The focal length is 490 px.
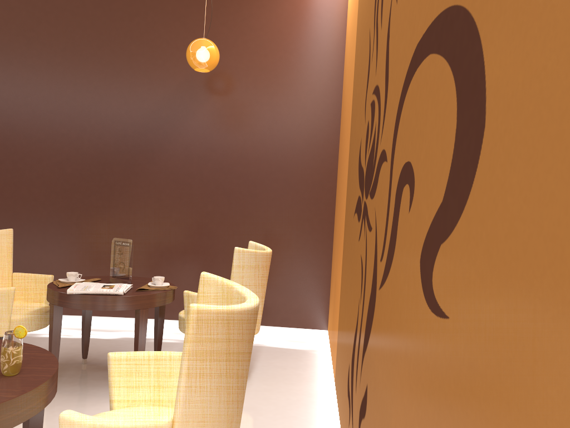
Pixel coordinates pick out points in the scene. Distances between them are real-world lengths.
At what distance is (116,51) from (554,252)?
5.17 m

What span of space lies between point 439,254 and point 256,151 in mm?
4210

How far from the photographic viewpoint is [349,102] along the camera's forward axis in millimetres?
3782

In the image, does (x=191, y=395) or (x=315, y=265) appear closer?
(x=191, y=395)

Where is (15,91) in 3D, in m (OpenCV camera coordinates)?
(-2.64, -1.20, 4.84)

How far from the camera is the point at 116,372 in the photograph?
2.00 m

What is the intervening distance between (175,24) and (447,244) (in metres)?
4.79

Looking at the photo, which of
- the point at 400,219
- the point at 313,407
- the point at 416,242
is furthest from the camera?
the point at 313,407

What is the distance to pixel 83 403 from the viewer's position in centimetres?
312

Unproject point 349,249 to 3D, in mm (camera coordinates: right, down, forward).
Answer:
(379, 206, 2882)

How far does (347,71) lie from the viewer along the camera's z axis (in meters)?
4.29

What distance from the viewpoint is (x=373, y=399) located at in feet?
5.18

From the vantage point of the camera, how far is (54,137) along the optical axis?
491cm

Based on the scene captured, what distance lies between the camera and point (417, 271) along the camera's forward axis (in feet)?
3.48

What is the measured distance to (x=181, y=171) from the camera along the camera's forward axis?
501 cm

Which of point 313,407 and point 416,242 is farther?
point 313,407

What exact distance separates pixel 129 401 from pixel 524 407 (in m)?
1.83

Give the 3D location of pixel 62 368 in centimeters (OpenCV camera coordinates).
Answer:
(-168, 116, 372)

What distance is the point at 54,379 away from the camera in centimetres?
175

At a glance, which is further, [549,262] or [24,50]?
[24,50]

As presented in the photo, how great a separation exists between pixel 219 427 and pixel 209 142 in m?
3.77

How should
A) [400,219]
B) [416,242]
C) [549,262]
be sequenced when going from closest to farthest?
[549,262], [416,242], [400,219]

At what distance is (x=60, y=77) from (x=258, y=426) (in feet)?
12.7
